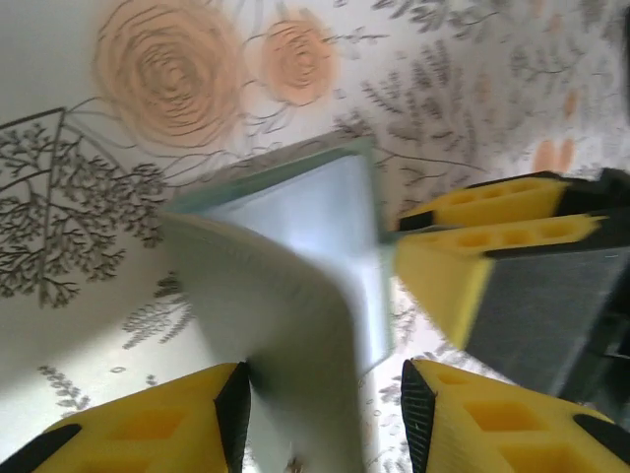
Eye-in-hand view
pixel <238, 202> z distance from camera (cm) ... 12
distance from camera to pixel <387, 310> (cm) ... 19
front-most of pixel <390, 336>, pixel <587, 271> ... pixel <587, 271>
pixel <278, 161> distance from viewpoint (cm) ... 13
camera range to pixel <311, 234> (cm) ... 14
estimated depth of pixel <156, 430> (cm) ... 7
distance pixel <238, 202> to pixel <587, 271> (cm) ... 10
